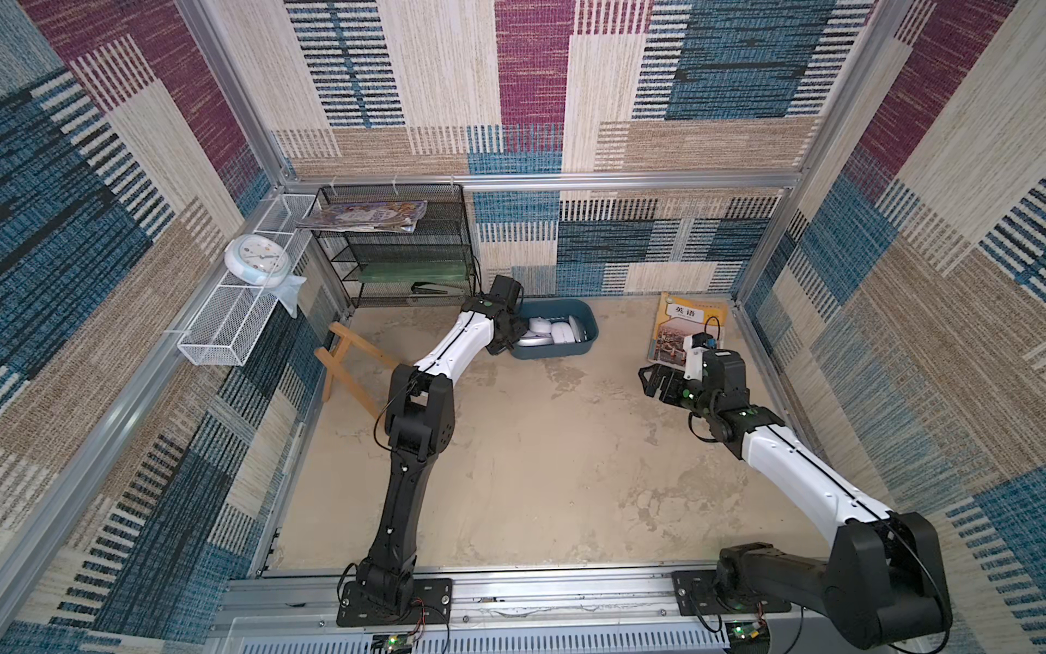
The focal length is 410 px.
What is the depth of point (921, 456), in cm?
70.4
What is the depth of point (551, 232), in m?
1.095
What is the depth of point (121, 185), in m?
0.580
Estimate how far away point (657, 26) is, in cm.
73.6
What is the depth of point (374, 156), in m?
0.913
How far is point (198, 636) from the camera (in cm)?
70.2
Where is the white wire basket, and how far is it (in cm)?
(263, 258), 76.7 cm
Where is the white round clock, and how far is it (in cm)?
(259, 259), 76.2 cm
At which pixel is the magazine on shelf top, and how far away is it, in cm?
(364, 213), 91.8 cm
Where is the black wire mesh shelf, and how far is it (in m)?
(431, 265), 1.138 m
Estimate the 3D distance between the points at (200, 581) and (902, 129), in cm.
144.3
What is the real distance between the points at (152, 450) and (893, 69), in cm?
138.6
